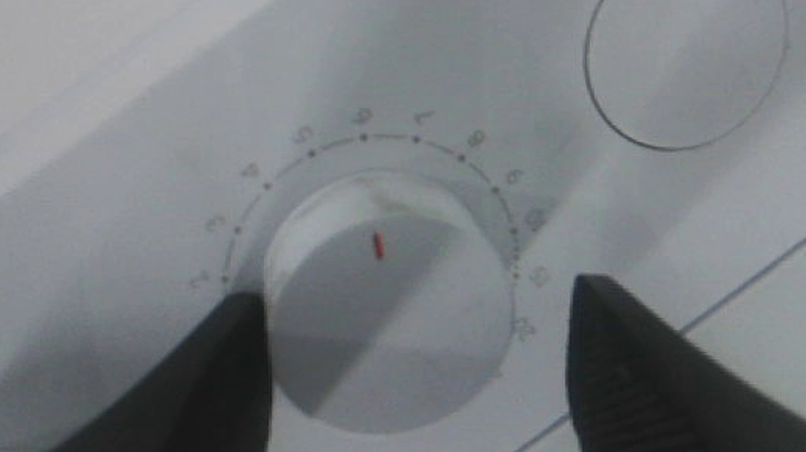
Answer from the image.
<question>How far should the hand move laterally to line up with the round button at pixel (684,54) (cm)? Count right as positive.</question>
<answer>4.7</answer>
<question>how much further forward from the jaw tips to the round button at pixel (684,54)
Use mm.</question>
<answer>21</answer>
